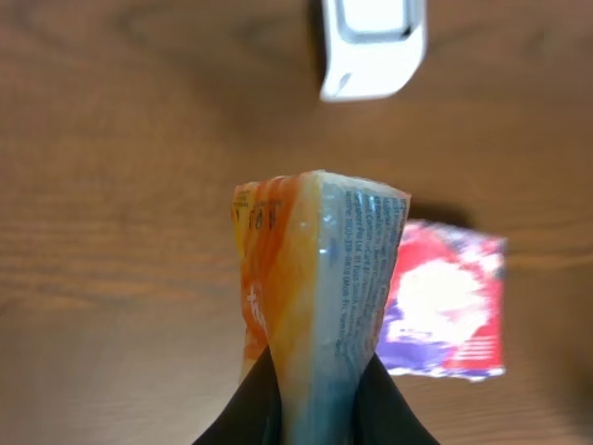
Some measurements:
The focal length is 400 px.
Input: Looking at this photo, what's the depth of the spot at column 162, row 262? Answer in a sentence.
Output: The spot at column 162, row 262 lies at roughly 34.8 cm from the camera.
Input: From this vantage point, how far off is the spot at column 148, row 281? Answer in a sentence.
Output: The range from the camera to the spot at column 148, row 281 is 34.4 cm.
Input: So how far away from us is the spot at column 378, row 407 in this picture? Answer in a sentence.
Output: From the viewpoint of this photo, the spot at column 378, row 407 is 6.4 cm away.
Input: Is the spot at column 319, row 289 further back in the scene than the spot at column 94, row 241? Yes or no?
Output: No.
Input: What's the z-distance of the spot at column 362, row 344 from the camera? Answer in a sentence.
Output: The spot at column 362, row 344 is at a depth of 7.0 cm.
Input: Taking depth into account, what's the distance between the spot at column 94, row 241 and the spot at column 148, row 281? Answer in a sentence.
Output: The segment joining the spot at column 94, row 241 and the spot at column 148, row 281 has a length of 5.5 cm.
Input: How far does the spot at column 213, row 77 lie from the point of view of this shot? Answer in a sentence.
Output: In this image, the depth of the spot at column 213, row 77 is roughly 37.8 cm.
